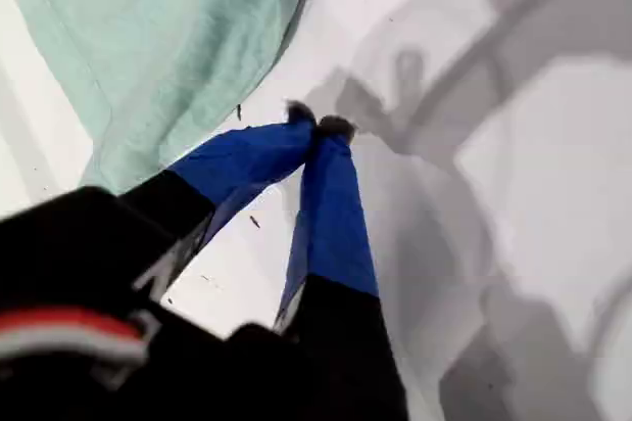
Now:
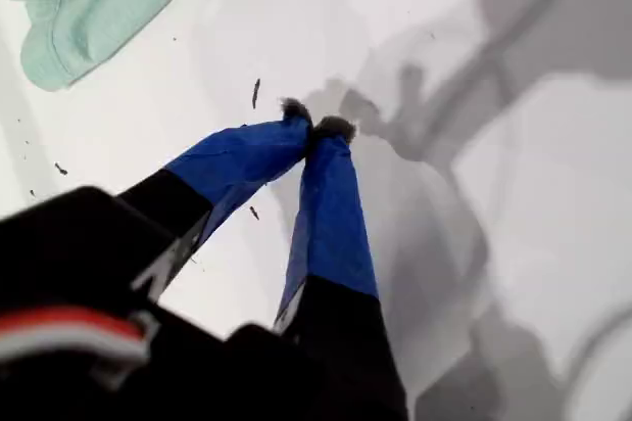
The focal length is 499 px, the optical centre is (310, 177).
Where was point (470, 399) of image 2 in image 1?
[488, 377]
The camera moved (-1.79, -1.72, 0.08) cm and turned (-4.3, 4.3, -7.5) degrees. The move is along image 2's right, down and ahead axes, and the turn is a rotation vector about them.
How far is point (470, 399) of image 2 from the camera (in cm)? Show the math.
Same point in image 1: (488, 377)
Lens distortion: small
With the camera's turn undone = (488, 377) rotated by (4.3, -4.3, 7.5) degrees = (419, 349)
Disparity in x = 419 − 470 = -51 px
Pixels from centre = 419 − 310 = 109 px
Depth = (focal length × move right − pixels from centre × move ahead) / disparity = (499 × (-1.79) − 109 × 0.08) / (-51) = (-893.21 − 8.72) / (-51) = -901.93 / (-51) = 17.7 cm
